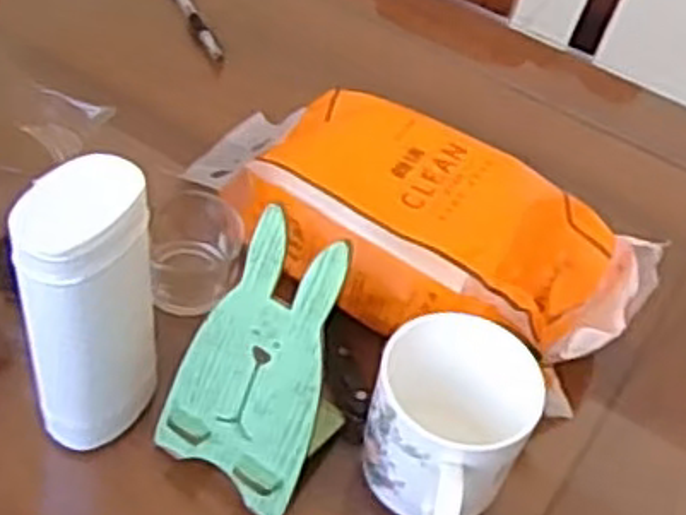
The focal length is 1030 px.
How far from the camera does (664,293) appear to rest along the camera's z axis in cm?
81.6

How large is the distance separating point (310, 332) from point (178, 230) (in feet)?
0.682

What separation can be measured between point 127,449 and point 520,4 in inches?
31.97

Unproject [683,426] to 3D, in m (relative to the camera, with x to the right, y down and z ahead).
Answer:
(0.226, 0.112, 0.731)

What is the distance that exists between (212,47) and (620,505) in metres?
0.513

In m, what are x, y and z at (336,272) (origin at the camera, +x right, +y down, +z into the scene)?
(-0.005, 0.008, 0.554)

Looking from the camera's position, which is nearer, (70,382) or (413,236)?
(70,382)

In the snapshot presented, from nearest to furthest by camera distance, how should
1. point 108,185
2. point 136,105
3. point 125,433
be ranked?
point 108,185 < point 125,433 < point 136,105

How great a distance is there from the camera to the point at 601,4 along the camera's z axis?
121.4 centimetres

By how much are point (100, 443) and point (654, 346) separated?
40.1 cm

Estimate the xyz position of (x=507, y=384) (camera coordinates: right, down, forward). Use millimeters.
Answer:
(89, 70, 593)

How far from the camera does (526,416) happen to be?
0.589m

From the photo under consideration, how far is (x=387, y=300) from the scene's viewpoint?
27.16 inches

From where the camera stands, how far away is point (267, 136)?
0.839m

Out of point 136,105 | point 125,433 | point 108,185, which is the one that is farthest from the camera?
point 136,105

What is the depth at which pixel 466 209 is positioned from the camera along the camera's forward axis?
705 millimetres

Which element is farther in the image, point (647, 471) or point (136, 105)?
point (136, 105)

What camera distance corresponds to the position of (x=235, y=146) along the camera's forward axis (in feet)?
2.720

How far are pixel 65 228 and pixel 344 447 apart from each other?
0.257m

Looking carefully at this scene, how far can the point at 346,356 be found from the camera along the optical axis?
0.705m

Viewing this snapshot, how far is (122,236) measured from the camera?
1.800 feet

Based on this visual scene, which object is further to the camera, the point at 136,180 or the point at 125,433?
the point at 125,433

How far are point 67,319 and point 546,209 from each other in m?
0.339
